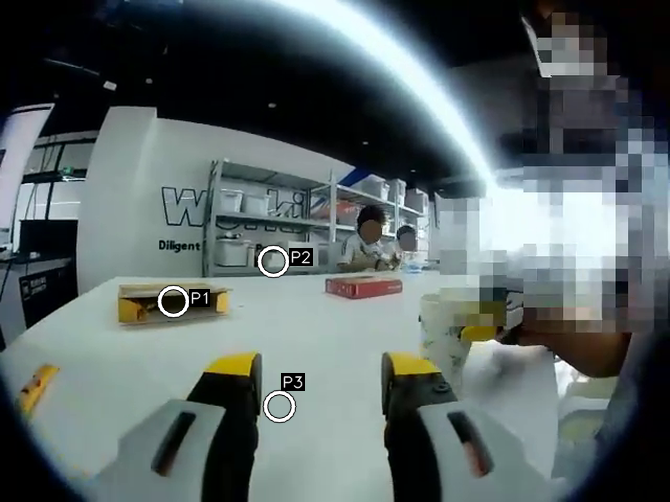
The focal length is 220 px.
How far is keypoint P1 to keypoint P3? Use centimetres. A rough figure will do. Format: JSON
{"result_cm": 38}

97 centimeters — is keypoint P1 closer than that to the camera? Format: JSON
{"result": true}

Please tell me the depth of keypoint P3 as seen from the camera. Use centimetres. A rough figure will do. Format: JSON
{"result_cm": 16}

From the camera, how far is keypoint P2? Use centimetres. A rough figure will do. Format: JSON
{"result_cm": 235}

